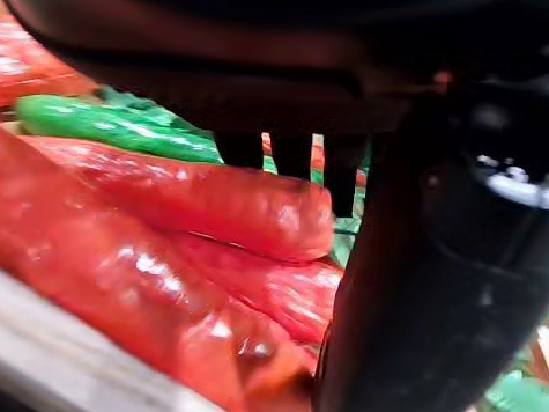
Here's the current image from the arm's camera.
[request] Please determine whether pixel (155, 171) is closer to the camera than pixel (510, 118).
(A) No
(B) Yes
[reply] A
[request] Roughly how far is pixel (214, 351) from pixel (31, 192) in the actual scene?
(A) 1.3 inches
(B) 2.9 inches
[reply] B
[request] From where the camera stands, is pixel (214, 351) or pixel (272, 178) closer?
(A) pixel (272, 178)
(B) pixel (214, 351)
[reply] B
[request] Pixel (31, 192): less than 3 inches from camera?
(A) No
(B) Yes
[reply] A
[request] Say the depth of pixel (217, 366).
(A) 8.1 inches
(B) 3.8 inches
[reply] B
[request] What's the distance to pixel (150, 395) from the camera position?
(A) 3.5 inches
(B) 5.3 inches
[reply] A
